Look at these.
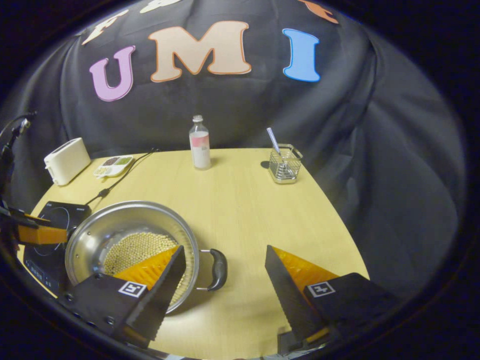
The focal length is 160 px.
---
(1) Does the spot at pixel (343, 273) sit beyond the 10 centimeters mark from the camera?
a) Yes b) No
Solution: a)
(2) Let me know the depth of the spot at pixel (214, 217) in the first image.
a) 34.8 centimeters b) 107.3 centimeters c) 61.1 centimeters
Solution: a)
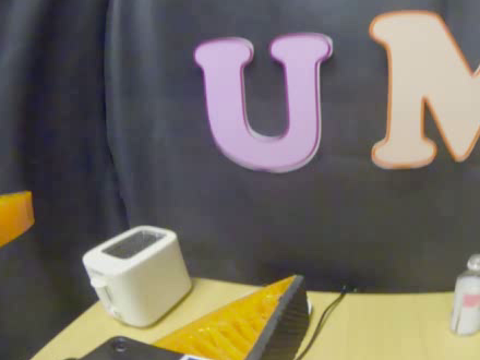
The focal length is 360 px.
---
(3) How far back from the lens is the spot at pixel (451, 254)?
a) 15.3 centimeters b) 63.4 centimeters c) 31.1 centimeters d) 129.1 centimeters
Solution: b)
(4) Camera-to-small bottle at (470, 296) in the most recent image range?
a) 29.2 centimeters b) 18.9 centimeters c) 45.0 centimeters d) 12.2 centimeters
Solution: c)
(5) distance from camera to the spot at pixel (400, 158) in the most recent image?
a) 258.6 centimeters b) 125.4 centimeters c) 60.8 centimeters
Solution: c)
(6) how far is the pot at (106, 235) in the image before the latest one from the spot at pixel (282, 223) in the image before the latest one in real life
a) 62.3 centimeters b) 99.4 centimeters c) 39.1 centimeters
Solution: c)
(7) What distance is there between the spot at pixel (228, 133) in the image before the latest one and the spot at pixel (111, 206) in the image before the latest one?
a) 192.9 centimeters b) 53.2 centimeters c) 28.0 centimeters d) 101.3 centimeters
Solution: b)
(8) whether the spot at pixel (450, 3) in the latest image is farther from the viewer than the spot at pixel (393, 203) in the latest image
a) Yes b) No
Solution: b)
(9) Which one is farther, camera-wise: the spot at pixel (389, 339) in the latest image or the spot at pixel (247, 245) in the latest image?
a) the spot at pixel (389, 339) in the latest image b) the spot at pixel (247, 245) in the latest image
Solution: b)
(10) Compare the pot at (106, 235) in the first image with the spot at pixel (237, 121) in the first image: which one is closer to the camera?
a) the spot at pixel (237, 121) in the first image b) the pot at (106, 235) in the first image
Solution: b)
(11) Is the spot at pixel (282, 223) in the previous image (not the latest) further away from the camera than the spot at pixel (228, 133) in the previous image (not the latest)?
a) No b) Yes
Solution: a)
